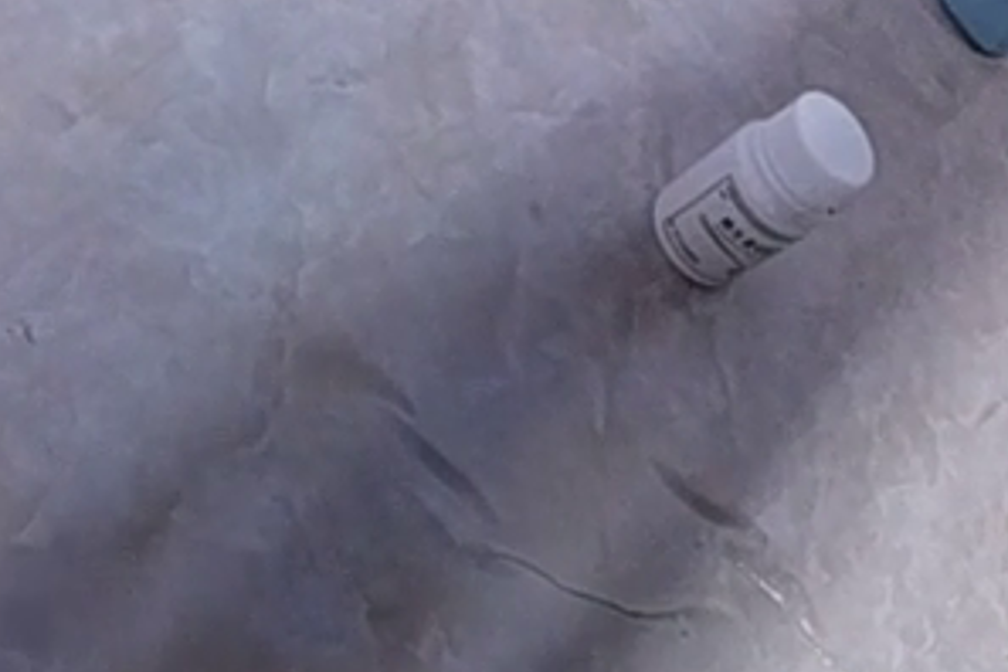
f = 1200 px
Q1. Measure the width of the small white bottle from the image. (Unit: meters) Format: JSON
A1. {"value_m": 0.032}

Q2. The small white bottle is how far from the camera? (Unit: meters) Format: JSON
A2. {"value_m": 0.293}

